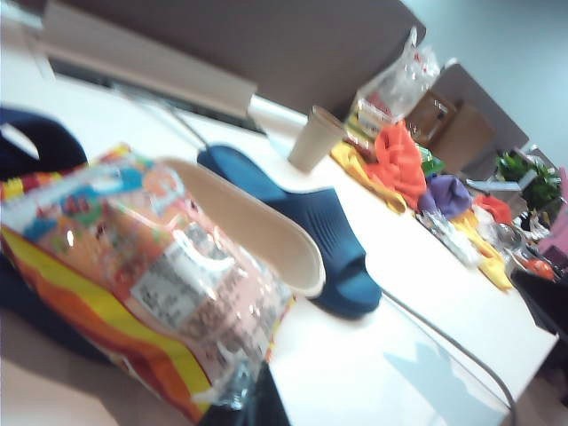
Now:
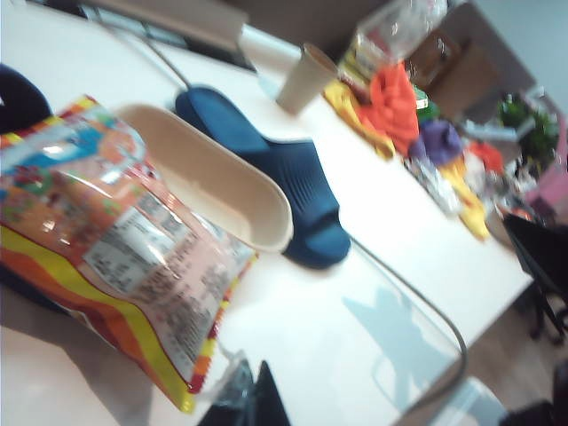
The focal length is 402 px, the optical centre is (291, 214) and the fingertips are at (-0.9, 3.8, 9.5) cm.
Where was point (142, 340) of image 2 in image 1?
[190, 382]
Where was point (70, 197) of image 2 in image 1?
[118, 227]
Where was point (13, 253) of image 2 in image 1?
[57, 288]
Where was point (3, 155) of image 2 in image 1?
[52, 187]
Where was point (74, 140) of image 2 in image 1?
[118, 176]
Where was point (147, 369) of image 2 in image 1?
[195, 416]
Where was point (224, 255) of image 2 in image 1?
[269, 289]
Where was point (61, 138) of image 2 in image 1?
[105, 175]
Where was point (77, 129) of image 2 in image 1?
[119, 167]
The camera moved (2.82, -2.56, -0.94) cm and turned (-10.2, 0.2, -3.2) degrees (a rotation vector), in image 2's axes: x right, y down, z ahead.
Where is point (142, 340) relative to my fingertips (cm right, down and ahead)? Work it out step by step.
In image 1: (190, 382)
Lens distortion: small
With the camera's turn undone = (190, 382) rotated by (10.2, -0.2, 3.2) degrees = (187, 298)
Parallax in x = 187 − 142 = 45 px
Pixels from centre = 187 − 291 = -104 px
Depth = (focal length × move right − pixels from centre × move ahead) / parallax = (402 × 2.82 − (-104) × (-0.94)) / 45 = (1133.64 − 97.76) / 45 = 1035.88 / 45 = 23.0 cm
Right of the camera = (x − centre x) × depth / focal length = (142 − 291) × 23.0 / 402 = -8.5 cm
Down from the camera = (y − centre y) × depth / focal length = (340 − 214) × 23.0 / 402 = 7.2 cm
From the fingertips = (right, down, depth) − fingertips = (-8.5, 7.2, 23.0) − (-0.9, 3.8, 9.5) = (-7.6, 3.4, 13.5) cm
Between the fingers? no
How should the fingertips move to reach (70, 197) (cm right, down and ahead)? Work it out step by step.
In image 1: (118, 227)
Lens distortion: small
With the camera's turn undone = (118, 227) rotated by (10.2, -0.2, 3.2) degrees = (116, 145)
Parallax in y = 145 − 197 = -52 px
Pixels from centre = 145 − 214 = -69 px
Depth = (focal length × move down − pixels from centre × move ahead) / parallax = (402 × (-2.56) − (-69) × (-0.94)) / (-52) = (-1029.12 − 64.86) / (-52) = -1093.98 / (-52) = 21.0 cm
Right of the camera = (x − centre x) × depth / focal length = (70 − 291) × 21.0 / 402 = -11.5 cm
Down from the camera = (y − centre y) × depth / focal length = (197 − 214) × 21.0 / 402 = -0.9 cm
From the fingertips = (right, down, depth) − fingertips = (-11.5, -0.9, 21.0) − (-0.9, 3.8, 9.5) = (-10.6, -4.7, 11.5) cm
Between the fingers? no
